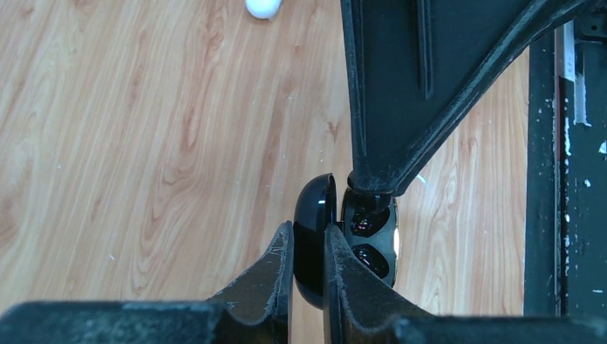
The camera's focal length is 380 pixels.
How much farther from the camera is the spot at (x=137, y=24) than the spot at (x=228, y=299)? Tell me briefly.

400 mm.

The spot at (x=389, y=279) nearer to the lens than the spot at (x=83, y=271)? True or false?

True

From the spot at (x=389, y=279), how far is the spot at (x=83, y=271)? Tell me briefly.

Looks like 360 mm.

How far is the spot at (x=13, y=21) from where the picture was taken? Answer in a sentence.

The depth is 497 mm.

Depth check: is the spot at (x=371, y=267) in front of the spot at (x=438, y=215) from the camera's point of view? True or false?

True

